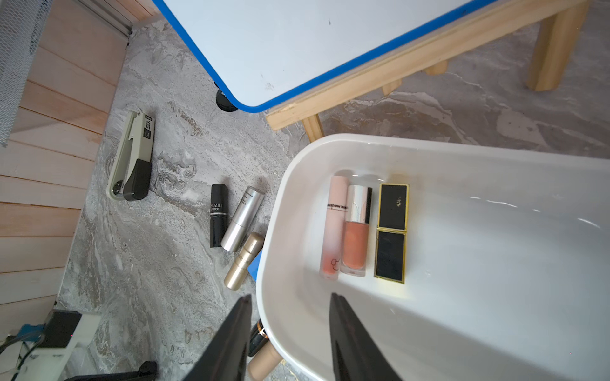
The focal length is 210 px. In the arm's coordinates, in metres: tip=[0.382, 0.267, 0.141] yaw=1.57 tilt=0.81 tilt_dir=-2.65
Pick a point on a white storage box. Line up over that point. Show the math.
White storage box: at (276, 215)
Where the gripper would land: (352, 277)
Gap right in the picture ≈ -0.051 m
Gap up in the picture ≈ 0.048 m
Picture right, in the arm's axes = (cos(yaw), sin(yaw)) = (cos(1.57), sin(1.57)) = (0.001, 1.000)
Picture up, in the arm's axes = (-sin(yaw), cos(yaw)) = (-1.000, 0.001)
Move = gap right * picture right + gap up * picture up = -0.051 * (0.001, 1.000) + 0.048 * (-1.000, 0.001) = (-0.048, -0.051) m
New position = tip + move = (0.382, 0.267) + (-0.048, -0.051) = (0.334, 0.216) m
Distance to move = sqrt((-0.048)^2 + (-0.051)^2) = 0.070 m
Lined up before moving (within 0.02 m)? 0.070 >= 0.02, so no
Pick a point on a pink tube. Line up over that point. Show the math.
Pink tube: at (333, 230)
Where the gripper would land: (352, 277)
Gap right in the picture ≈ -0.016 m
Gap up in the picture ≈ 0.038 m
Picture right, in the arm's axes = (cos(yaw), sin(yaw)) = (cos(1.57), sin(1.57)) = (0.001, 1.000)
Picture up, in the arm's axes = (-sin(yaw), cos(yaw)) = (-1.000, 0.001)
Move = gap right * picture right + gap up * picture up = -0.016 * (0.001, 1.000) + 0.038 * (-1.000, 0.001) = (-0.038, -0.016) m
New position = tip + move = (0.382, 0.267) + (-0.038, -0.016) = (0.344, 0.251) m
Distance to move = sqrt((-0.038)^2 + (-0.016)^2) = 0.041 m
Lined up before moving (within 0.02 m)? 0.041 >= 0.02, so no
